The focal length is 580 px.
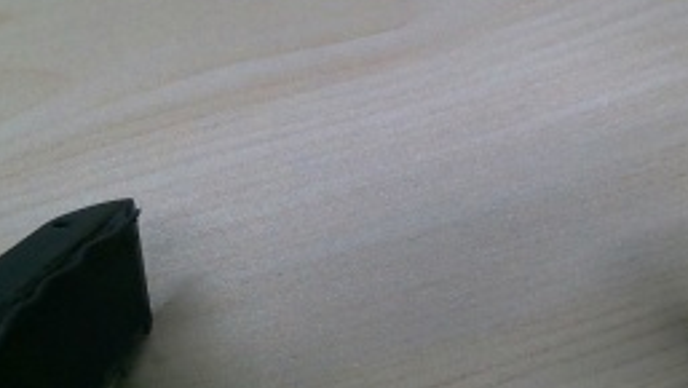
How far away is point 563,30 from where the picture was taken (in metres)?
0.133

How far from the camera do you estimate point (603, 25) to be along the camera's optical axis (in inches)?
5.24

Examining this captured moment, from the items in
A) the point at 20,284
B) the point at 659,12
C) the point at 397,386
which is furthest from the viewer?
the point at 659,12

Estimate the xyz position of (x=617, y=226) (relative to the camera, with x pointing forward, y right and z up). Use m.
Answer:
(0.114, 0.055, -0.006)

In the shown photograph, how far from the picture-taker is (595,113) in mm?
124

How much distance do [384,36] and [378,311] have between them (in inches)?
2.50

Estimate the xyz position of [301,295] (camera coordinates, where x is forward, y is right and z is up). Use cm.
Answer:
(11.1, -0.8, -1.9)

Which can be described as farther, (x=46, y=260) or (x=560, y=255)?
(x=560, y=255)

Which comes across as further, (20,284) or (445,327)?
(445,327)

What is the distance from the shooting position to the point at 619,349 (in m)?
0.105

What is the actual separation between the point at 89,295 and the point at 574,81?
0.105 m

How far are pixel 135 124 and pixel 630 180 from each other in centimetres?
10.4

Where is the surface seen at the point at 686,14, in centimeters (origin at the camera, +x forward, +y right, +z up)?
(13.3, 8.2, 4.3)

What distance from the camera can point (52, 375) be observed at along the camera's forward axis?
2.78 inches

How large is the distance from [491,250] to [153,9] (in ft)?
0.302

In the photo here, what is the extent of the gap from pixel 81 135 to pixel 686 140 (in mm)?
129

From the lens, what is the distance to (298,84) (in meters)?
0.129

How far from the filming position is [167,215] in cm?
11.7

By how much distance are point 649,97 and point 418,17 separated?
0.055 m

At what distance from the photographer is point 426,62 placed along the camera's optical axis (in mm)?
131

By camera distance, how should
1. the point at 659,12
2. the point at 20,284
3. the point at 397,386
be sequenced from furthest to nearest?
the point at 659,12 → the point at 397,386 → the point at 20,284

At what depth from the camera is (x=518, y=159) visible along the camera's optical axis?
0.395ft
